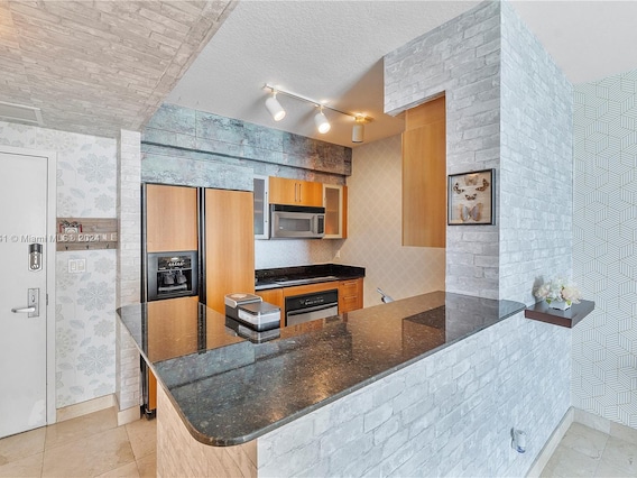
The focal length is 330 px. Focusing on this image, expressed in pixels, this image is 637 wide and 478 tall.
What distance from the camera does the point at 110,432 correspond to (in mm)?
2520

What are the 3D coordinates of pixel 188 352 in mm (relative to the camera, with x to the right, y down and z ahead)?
(-455, 400, 1147)

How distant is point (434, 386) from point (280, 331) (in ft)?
2.13

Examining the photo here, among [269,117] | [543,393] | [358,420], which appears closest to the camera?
[358,420]

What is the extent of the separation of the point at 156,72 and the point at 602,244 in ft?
10.8

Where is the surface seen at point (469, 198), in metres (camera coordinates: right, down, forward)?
(0.84, -0.23, 1.84)

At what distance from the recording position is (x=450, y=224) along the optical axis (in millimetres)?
1952

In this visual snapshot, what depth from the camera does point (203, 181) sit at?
129 inches

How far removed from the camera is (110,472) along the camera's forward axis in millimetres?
2099

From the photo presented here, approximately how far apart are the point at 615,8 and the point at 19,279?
4207 mm

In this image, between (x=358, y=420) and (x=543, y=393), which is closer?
(x=358, y=420)

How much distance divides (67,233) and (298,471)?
109 inches

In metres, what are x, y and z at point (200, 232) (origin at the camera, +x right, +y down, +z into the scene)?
(-1.06, -0.06, 2.93)

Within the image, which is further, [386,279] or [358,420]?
[386,279]

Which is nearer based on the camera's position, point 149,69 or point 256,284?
point 149,69

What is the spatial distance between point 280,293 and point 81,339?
1791 mm

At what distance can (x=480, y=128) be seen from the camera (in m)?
1.79

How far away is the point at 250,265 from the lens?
3259 millimetres

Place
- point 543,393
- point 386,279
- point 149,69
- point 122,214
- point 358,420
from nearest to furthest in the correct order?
1. point 358,420
2. point 149,69
3. point 543,393
4. point 122,214
5. point 386,279

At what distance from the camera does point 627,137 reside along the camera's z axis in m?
2.42

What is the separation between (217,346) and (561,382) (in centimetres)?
267

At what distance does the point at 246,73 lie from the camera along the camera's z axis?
238 centimetres

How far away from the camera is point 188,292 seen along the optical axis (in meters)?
2.89
